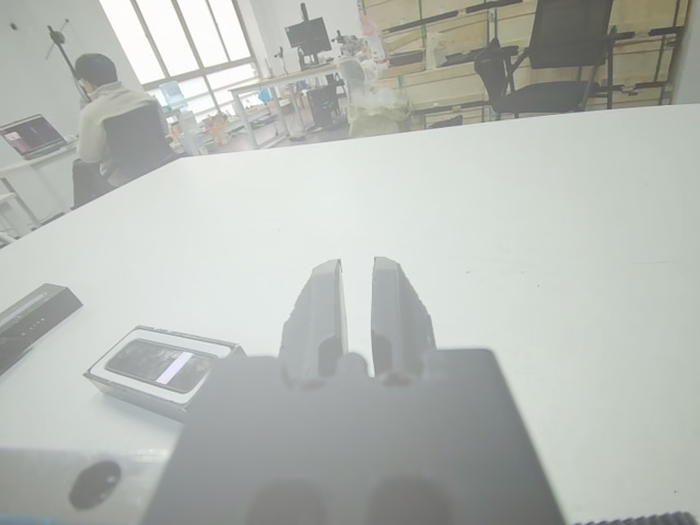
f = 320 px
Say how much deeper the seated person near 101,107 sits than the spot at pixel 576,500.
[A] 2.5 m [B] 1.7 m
[B] 1.7 m
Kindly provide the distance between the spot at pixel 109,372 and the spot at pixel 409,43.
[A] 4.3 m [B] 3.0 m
[B] 3.0 m
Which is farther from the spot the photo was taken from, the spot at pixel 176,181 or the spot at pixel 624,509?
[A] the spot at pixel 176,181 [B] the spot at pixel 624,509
[A] the spot at pixel 176,181
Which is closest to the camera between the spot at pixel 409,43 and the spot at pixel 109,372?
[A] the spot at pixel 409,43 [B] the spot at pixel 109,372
[B] the spot at pixel 109,372
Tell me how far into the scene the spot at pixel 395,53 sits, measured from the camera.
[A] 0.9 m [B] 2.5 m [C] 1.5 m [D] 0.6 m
[B] 2.5 m
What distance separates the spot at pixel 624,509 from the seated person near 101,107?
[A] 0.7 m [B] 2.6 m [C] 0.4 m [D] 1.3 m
[B] 2.6 m
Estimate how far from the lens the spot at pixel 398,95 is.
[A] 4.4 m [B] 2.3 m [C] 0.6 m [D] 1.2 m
[B] 2.3 m
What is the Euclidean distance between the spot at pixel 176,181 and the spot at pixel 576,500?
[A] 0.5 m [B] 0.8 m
[B] 0.8 m
